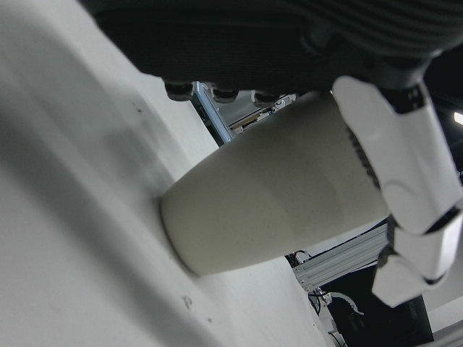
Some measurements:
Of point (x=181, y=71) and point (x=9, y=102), point (x=181, y=71) is higher.
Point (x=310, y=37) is 86 millimetres above the tabletop.
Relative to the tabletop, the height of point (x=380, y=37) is 93 millimetres.
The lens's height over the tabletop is 64 millimetres.
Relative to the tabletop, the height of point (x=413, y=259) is 90 millimetres.
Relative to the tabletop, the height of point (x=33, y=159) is 0 millimetres.
